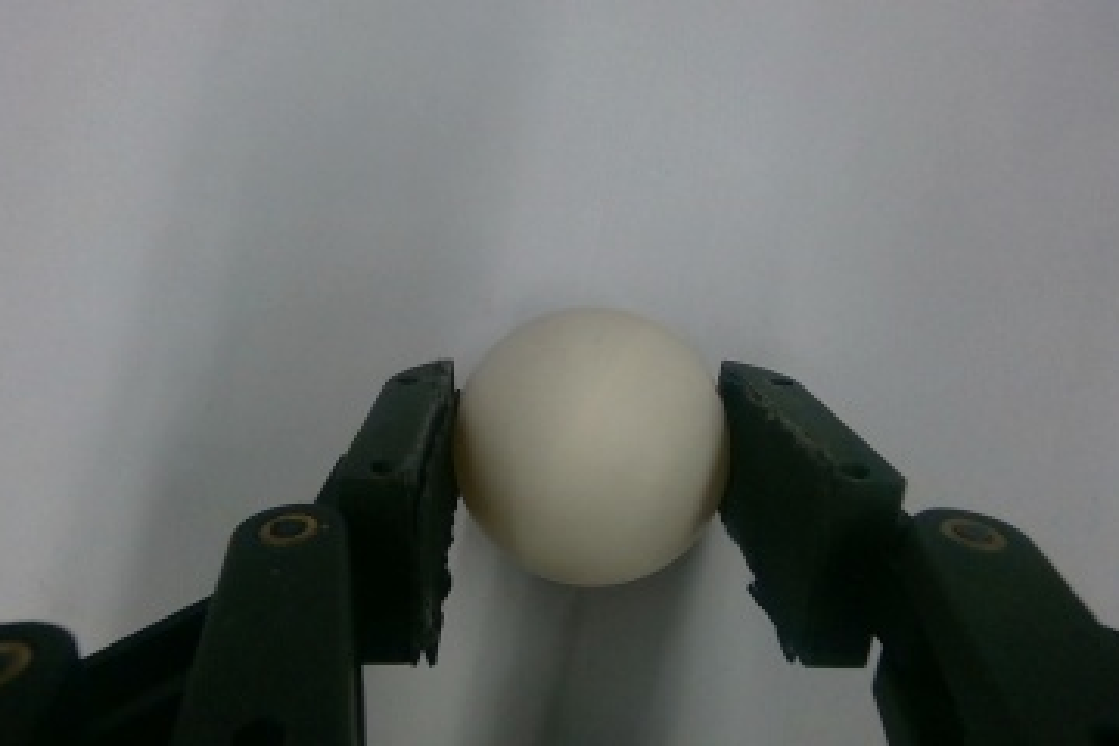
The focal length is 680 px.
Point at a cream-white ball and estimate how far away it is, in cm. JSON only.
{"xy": [592, 446], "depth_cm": 7.3}
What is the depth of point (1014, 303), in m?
0.118
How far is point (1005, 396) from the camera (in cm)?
11.6
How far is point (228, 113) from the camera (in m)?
0.141
